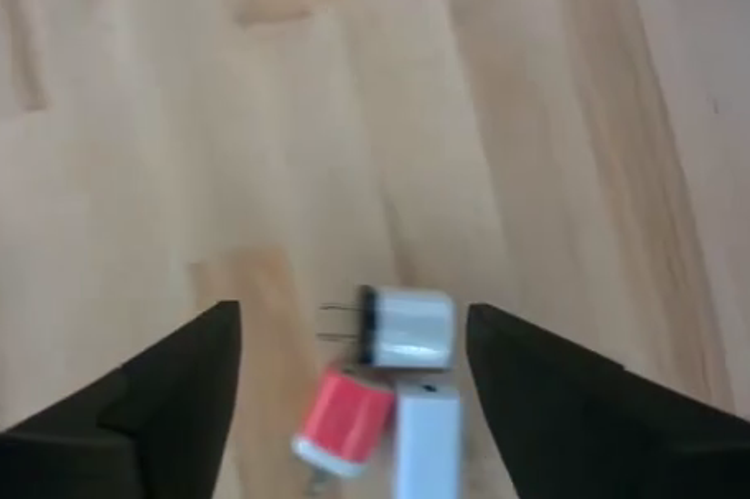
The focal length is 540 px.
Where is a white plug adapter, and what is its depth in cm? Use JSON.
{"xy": [409, 330], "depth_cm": 22.5}
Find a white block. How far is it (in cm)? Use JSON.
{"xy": [429, 448], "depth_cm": 21.5}
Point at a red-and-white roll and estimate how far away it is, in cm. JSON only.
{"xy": [346, 422], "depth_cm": 22.4}
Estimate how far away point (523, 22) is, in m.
0.27
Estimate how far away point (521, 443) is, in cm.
8.4
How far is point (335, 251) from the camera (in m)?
0.26
